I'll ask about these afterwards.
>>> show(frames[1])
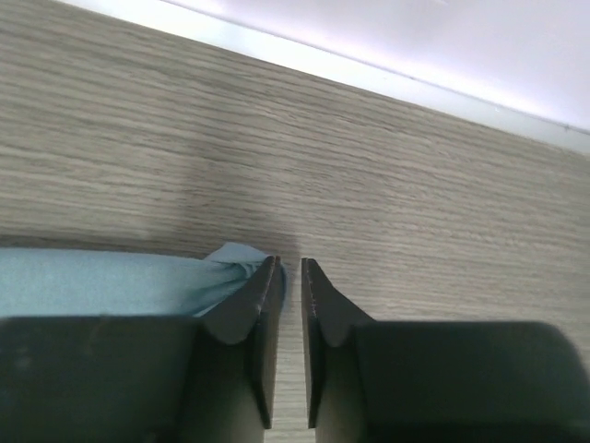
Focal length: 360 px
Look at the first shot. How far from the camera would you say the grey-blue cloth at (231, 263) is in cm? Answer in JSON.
{"answer_cm": 15.3}
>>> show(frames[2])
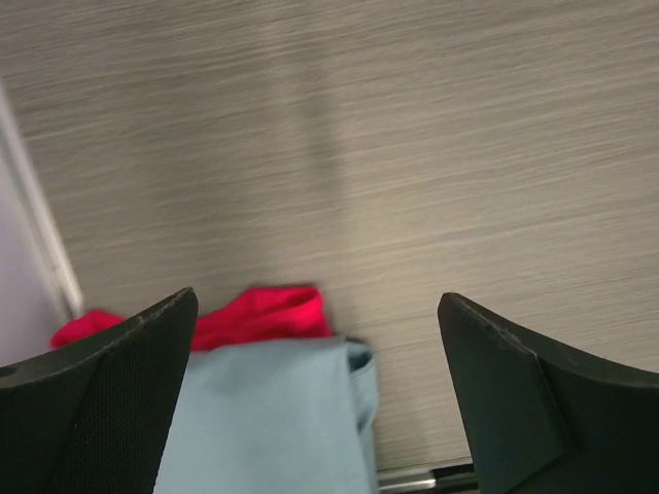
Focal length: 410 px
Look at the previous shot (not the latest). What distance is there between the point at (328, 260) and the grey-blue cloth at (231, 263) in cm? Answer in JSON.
{"answer_cm": 4.6}
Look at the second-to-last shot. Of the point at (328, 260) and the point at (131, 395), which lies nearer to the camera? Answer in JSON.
{"answer": "point at (131, 395)"}
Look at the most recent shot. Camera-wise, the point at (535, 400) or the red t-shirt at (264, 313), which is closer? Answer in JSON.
{"answer": "point at (535, 400)"}
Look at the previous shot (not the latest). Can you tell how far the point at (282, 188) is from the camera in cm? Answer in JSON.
{"answer_cm": 16.1}
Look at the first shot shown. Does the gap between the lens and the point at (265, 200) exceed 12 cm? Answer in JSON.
{"answer": true}
